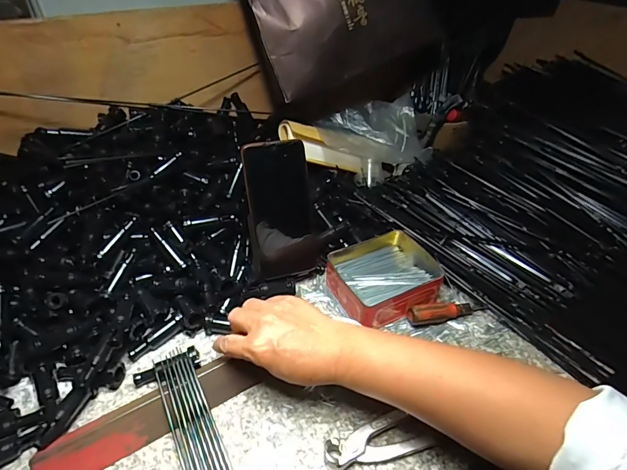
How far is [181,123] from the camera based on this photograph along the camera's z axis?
1.804 ft

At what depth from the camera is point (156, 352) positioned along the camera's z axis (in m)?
0.432

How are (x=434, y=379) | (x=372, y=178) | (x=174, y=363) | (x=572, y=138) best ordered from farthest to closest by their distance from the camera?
(x=372, y=178)
(x=572, y=138)
(x=174, y=363)
(x=434, y=379)

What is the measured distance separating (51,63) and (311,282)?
1.514ft

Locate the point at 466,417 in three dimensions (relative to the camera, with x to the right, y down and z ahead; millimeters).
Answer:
(115, 138, 289)

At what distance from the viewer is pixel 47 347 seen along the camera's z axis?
0.416 m

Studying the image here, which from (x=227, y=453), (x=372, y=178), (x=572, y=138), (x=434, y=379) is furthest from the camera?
(x=372, y=178)

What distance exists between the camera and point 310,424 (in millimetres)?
373

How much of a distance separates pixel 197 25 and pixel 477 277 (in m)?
0.540

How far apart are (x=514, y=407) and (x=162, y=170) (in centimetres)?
45.8

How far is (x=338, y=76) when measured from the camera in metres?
0.599

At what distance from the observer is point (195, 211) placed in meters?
0.496

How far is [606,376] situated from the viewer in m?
0.405

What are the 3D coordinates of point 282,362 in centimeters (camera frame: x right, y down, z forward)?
(-2.7, 11.3, 33.7)

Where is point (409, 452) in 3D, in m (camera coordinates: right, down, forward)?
(0.089, 0.201, 0.353)

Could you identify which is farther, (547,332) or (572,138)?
(572,138)

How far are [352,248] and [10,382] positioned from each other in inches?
16.00

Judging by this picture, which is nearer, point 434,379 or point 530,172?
point 434,379

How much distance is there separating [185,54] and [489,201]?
1.672 ft

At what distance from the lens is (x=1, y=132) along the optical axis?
0.541 metres

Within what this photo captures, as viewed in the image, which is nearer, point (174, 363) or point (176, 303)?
point (174, 363)

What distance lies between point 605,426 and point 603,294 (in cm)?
26.1

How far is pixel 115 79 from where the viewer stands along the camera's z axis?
22.20 inches
